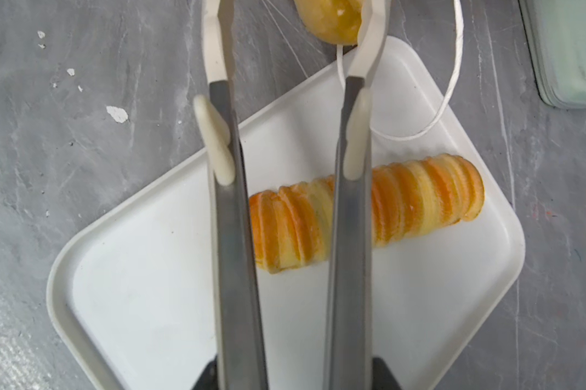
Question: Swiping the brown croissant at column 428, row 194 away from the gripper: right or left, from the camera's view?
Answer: right

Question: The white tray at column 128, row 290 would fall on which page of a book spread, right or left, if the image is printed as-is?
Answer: left

